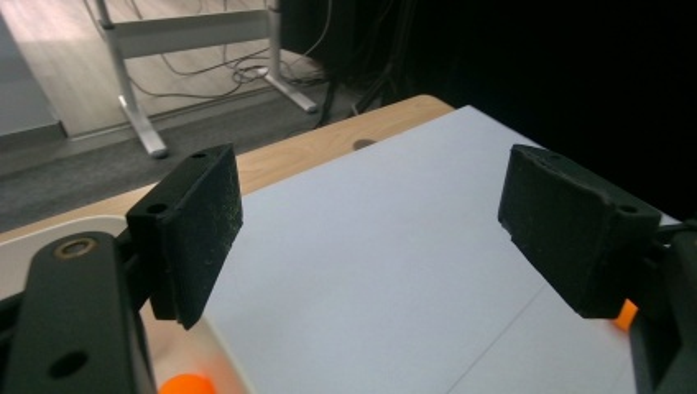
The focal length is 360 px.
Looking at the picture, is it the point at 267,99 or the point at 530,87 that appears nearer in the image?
the point at 530,87

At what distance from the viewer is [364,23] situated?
179.9cm

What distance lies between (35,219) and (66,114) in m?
0.704

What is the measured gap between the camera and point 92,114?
1691mm

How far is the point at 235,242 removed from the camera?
1.254 feet

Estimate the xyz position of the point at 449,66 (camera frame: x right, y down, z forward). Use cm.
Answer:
(45.3, -58.6, 159.0)

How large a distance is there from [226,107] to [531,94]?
57.28 inches

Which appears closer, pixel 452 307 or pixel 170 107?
pixel 452 307

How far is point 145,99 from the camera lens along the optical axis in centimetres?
184.2

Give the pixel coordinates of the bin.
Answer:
(50,235)

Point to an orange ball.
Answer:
(184,384)

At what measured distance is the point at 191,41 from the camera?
1693mm

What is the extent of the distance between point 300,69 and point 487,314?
224.1 centimetres

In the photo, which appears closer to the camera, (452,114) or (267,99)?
(452,114)

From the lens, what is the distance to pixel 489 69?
143.3cm

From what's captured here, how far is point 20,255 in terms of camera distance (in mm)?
190

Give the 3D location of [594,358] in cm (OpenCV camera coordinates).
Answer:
(23.5, 15.4, 33.7)

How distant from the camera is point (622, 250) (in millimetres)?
72

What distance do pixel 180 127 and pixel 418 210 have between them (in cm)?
157.5
